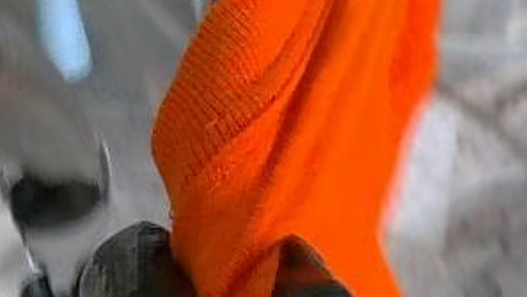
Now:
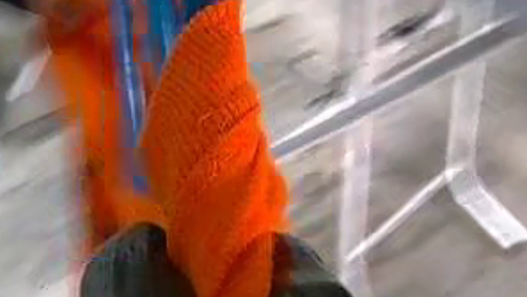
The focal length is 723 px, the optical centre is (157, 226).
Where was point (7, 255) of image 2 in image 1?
hidden
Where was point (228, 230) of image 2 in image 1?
moved
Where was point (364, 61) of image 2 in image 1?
out of view
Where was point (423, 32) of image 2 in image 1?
out of view
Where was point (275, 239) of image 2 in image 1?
on the gripper
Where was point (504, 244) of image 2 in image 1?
out of view
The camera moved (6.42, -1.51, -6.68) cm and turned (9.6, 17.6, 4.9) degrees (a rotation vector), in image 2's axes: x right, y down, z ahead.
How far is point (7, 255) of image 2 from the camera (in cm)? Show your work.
Match in image 1: hidden, so can't triangulate
Depth by eye ≈ 113.4 cm
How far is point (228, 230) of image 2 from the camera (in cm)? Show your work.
Match in image 1: it moved, so can't triangulate
Depth by eye ≈ 7.6 cm
